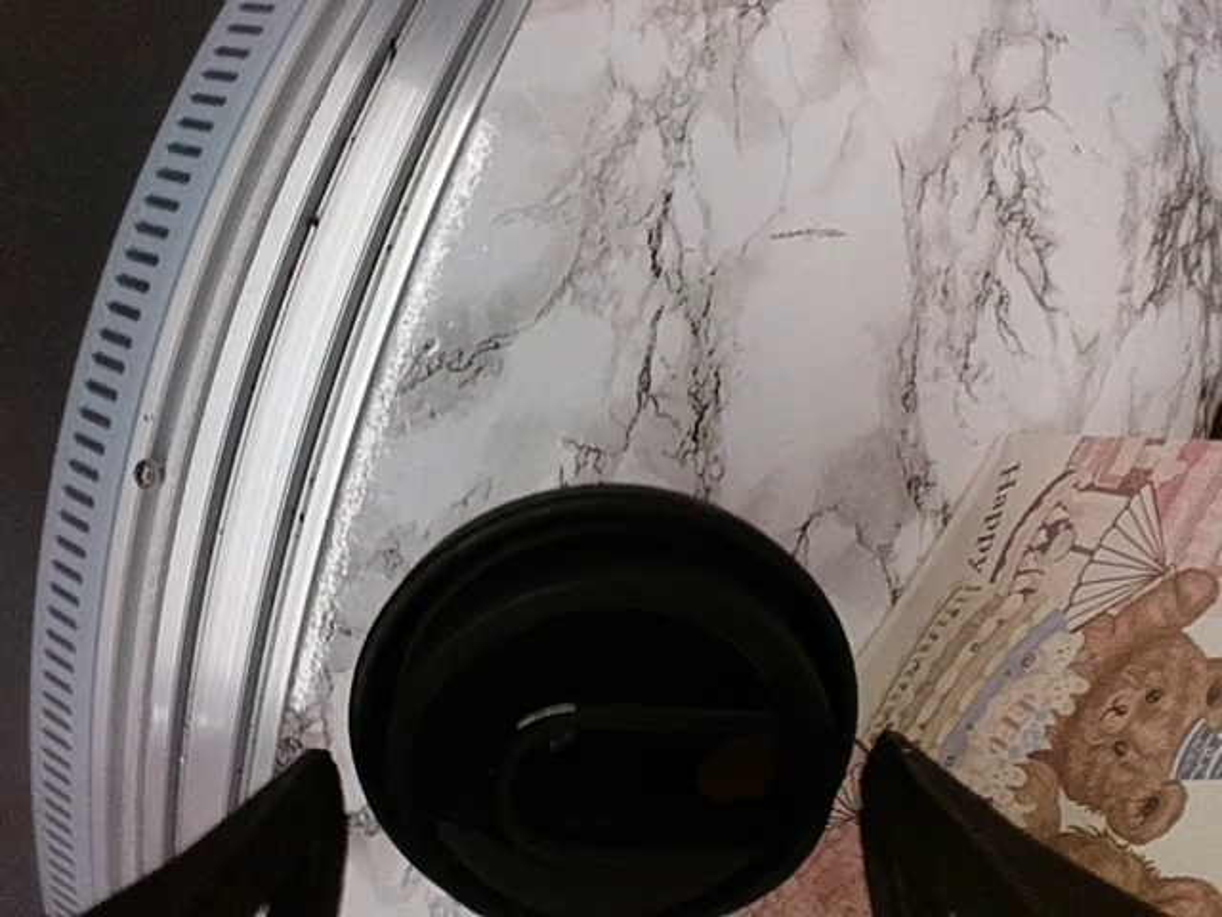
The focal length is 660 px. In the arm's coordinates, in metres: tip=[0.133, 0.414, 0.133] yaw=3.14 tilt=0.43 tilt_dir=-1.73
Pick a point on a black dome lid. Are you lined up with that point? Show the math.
Black dome lid: pixel (604, 717)
Spot straight below the gripper: (602, 788)
Error right in the picture ≈ 0.000 m
Error up in the picture ≈ 0.015 m
Picture right, in the arm's axes = (cos(yaw), sin(yaw)) = (cos(3.14), sin(3.14)) = (-1.000, 0.002)
Picture up, in the arm's axes = (-sin(yaw), cos(yaw)) = (-0.002, -1.000)
Move = error right × picture right + error up × picture up = 0.000 × (-1.000, 0.002) + 0.015 × (-0.002, -1.000) = (0.000, -0.015) m
Goal = tip + move = (0.133, 0.414) + (0.000, -0.015) = (0.133, 0.399) m
Distance to move = √(0.000² + (-0.015)²) = 0.015 m
Lined up (within 0.02 m)? 0.015 < 0.02, so yes
